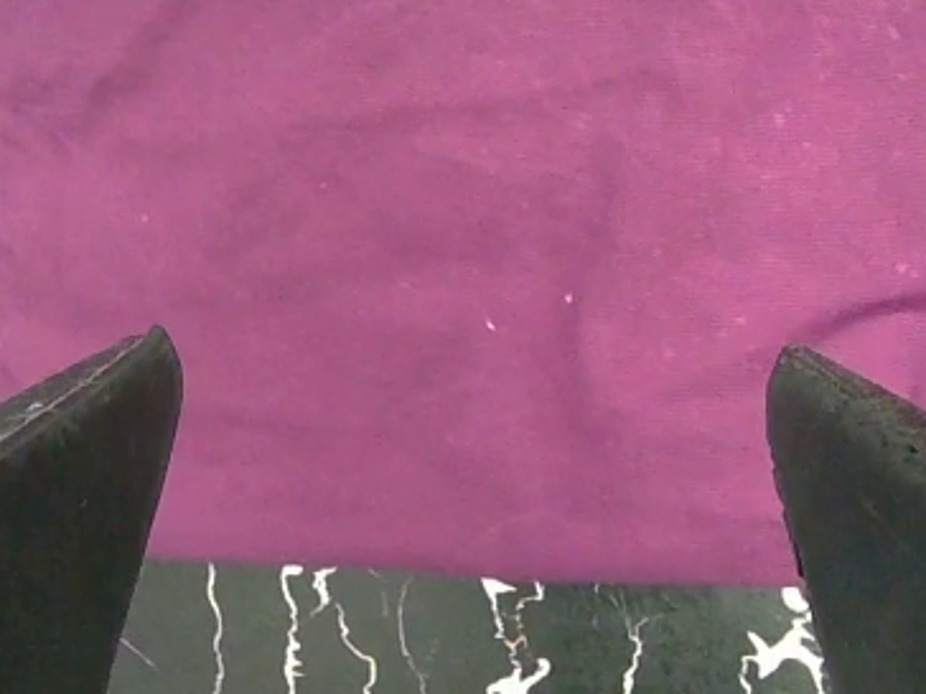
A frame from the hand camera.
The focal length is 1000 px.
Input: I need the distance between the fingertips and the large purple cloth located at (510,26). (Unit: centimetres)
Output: The gap is 15.9 cm.
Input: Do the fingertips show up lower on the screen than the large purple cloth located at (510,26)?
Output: Yes.
